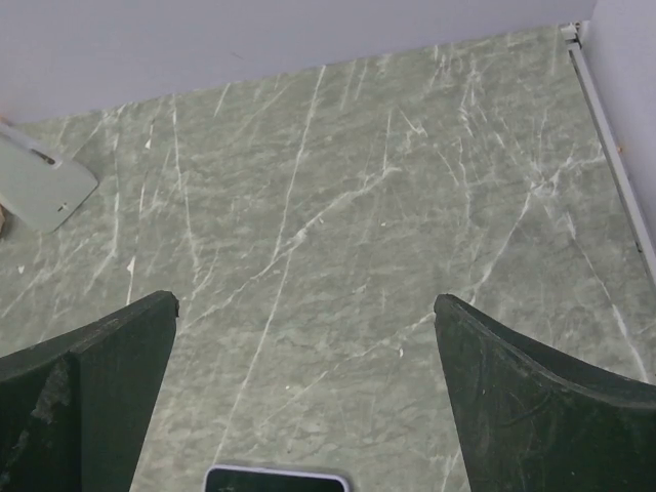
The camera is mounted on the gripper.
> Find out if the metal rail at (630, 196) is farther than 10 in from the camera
Yes.
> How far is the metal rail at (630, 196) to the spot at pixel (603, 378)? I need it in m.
0.518 m.
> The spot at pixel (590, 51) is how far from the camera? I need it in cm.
59.9 cm.
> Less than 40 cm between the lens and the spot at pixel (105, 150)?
No.
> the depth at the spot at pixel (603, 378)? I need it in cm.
7.8 cm.
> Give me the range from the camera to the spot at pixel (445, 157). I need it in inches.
22.1 in.
